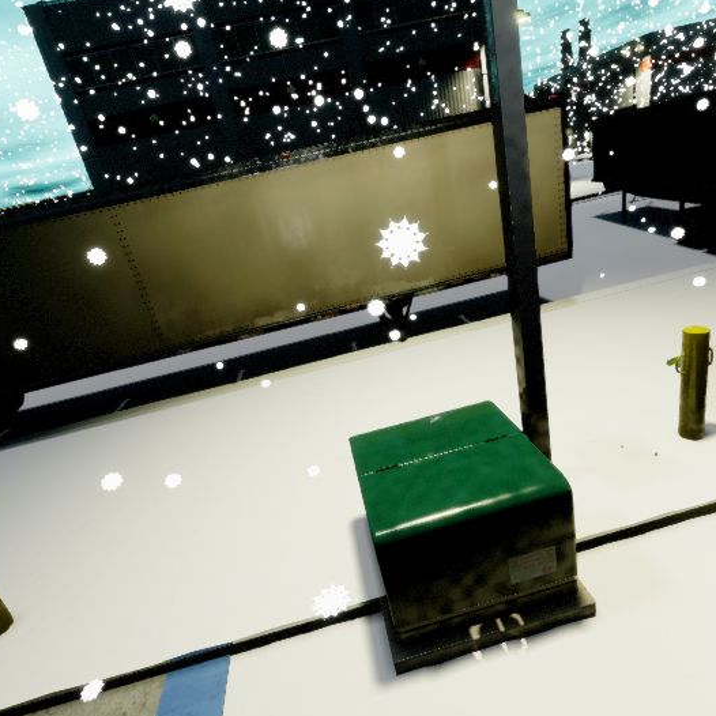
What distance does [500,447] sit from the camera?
3.42m

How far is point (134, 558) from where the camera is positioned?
4.60m

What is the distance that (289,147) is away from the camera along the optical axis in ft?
84.1

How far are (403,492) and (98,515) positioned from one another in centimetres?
427

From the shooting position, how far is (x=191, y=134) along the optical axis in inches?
970

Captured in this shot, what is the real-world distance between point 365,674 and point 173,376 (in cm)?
859

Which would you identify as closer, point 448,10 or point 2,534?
point 2,534

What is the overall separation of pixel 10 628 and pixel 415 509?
3987 millimetres

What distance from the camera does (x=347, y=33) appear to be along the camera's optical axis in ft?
77.9

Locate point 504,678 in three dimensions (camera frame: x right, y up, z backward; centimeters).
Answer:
(97, -212, -303)

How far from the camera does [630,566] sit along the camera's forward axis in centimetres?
354

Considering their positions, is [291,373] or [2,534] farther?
[291,373]

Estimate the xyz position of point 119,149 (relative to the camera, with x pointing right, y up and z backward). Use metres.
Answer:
(-13.76, 12.07, -24.39)

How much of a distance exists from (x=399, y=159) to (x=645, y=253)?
819cm

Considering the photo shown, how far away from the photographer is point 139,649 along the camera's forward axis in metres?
3.64

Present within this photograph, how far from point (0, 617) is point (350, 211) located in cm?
657

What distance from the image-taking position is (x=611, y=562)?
142 inches

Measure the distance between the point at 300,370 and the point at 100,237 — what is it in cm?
398

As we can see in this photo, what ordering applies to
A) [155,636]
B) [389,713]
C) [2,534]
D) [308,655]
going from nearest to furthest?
[389,713]
[308,655]
[155,636]
[2,534]

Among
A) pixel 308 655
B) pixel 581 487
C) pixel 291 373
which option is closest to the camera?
pixel 308 655

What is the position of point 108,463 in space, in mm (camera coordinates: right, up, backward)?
(-3724, -1556, -6582)

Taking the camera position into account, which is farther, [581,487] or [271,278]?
[271,278]

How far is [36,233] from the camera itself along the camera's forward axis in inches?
265
